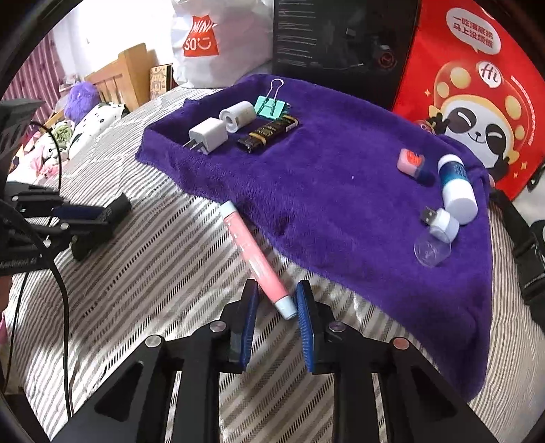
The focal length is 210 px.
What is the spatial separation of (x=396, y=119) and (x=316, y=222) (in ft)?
0.652

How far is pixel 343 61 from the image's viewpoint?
0.225 m

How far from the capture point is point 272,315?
116 mm

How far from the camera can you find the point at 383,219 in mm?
150

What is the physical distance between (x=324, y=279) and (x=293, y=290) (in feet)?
0.070

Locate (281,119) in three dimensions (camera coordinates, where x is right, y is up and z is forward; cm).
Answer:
(0.9, 11.6, 22.0)

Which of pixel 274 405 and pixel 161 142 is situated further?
pixel 161 142

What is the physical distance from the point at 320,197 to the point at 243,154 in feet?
0.286

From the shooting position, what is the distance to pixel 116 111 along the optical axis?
31.59 inches

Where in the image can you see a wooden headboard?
[124, 75]

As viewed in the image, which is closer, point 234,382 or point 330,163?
point 234,382

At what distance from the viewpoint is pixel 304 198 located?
0.163m

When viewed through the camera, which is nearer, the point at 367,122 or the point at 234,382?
the point at 234,382

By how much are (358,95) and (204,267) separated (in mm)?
299

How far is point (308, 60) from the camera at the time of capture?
25.4 cm

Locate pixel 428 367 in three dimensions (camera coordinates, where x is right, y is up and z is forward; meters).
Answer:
(0.054, -0.049, 0.044)

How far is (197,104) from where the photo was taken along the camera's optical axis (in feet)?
0.675

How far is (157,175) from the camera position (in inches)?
7.58
